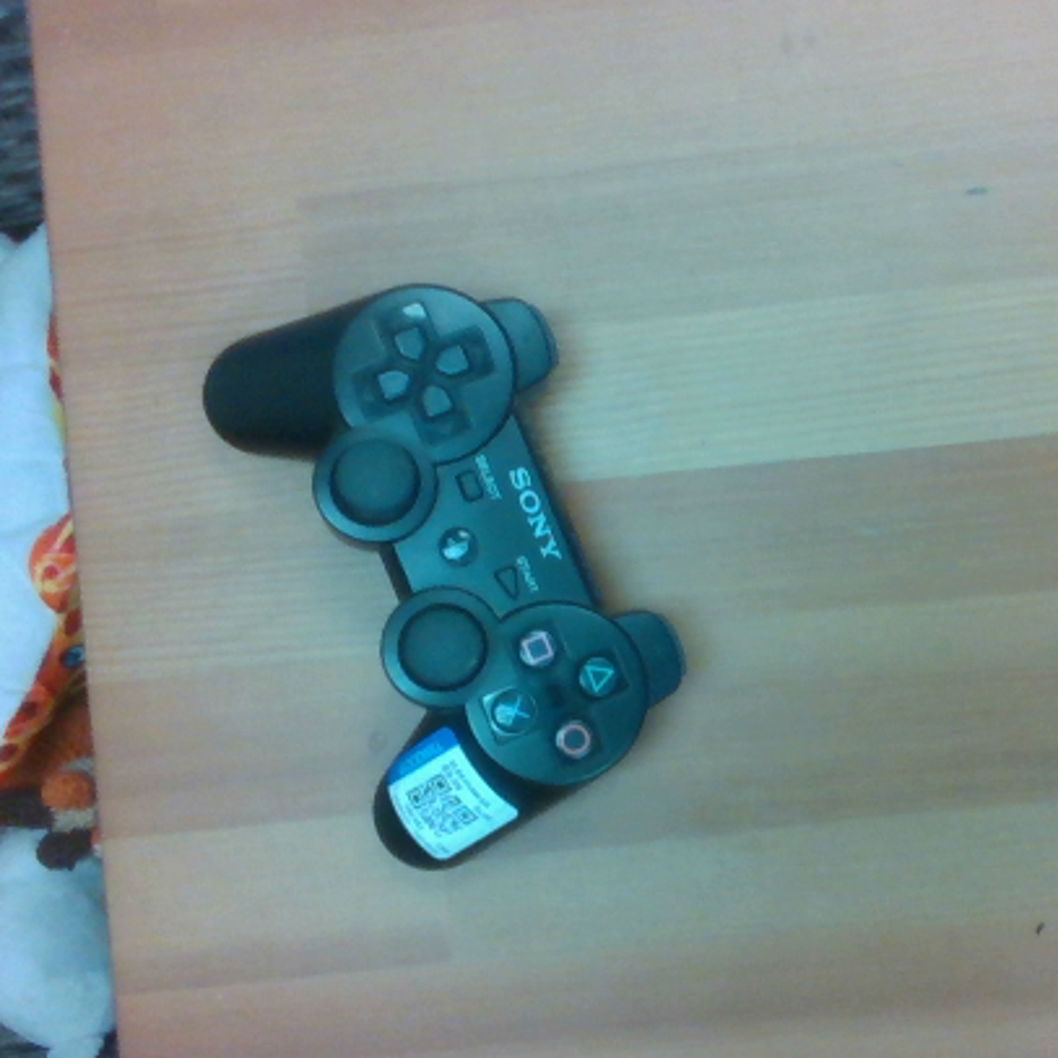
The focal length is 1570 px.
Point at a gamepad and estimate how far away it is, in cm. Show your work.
Pixel: (393, 386)
Edge pixels: (350, 304), (556, 801)
Apparent span = sqrt((556 - 350)^2 + (801 - 304)^2) = 538 px
Physical span: about 13.8 cm
Distance = focal length * physical span / apparent span = 1570 * 13.8 / 538 = 40.3 cm
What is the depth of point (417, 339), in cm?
40.0
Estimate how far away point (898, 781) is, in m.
0.437
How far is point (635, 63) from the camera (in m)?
0.445
